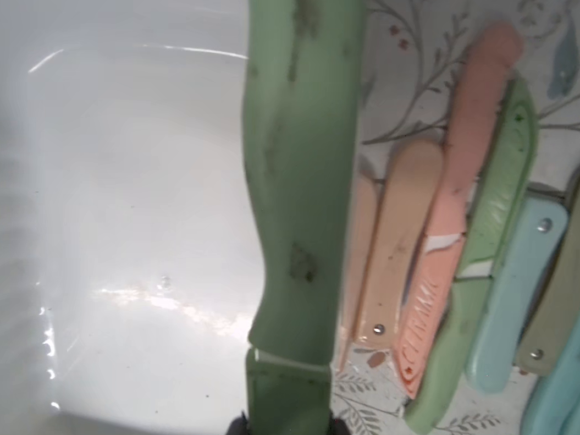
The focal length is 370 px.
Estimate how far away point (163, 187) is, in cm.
17.9
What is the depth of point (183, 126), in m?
0.17
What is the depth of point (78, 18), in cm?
16.3
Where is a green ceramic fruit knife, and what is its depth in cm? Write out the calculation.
Pixel: (504, 177)
Edge pixels: (422, 434), (530, 96)
Size in the image = √((530 - 422)² + (434 - 96)²) = 355 px
Real size ≈ 17.0 cm
Depth = focal length · real size / size in the image = 370 · 17.0 / 355 = 17.7 cm
